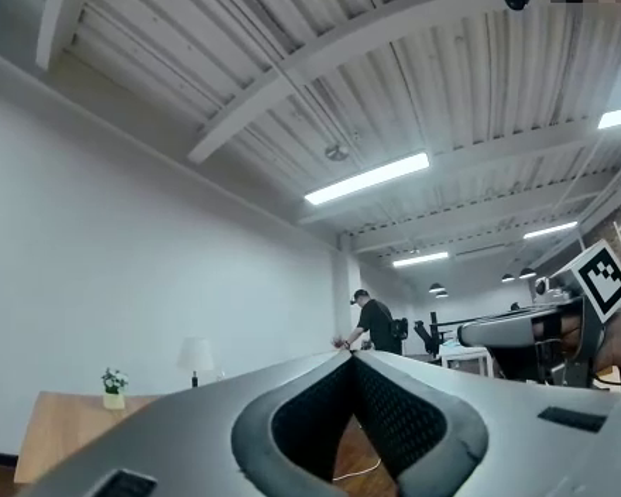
[INFO] point (234, 84) depth estimate: 1.51 m
[INFO] estimated depth of point (321, 343): 3.24 m
[INFO] depth order point (414, 137) vs point (479, 239) - farther: point (479, 239)
